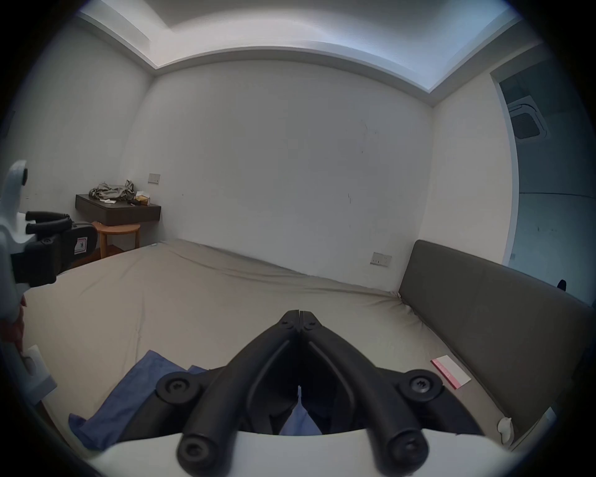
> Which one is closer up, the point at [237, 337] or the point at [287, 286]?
point at [237, 337]
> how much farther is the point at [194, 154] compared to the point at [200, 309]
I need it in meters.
0.64
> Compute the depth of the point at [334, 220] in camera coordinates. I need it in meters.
1.29
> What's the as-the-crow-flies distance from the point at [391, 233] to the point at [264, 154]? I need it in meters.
1.17
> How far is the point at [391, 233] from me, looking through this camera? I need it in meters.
1.28
